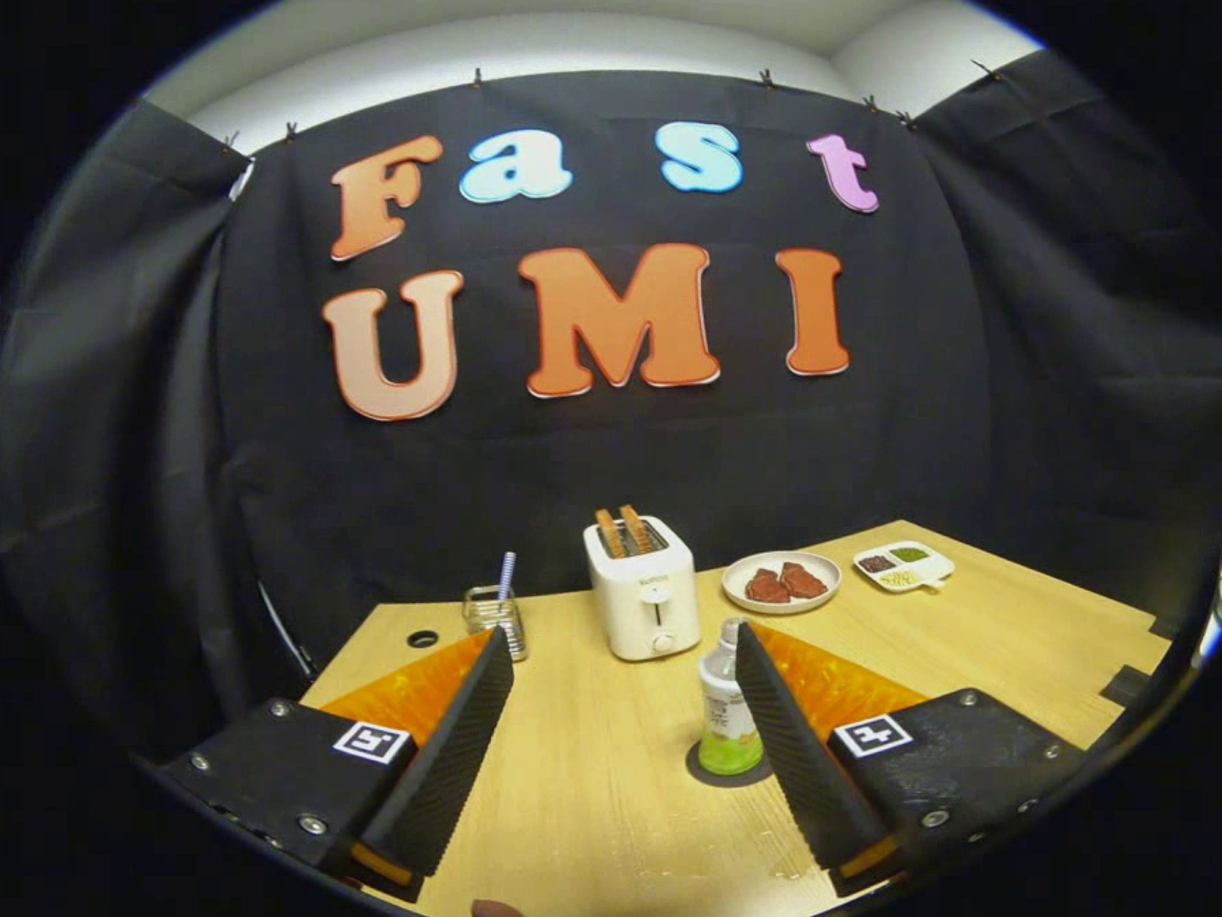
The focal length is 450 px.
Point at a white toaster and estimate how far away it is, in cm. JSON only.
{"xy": [645, 583], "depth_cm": 50.1}
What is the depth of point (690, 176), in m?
0.761
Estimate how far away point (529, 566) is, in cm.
77.6
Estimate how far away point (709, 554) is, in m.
0.821
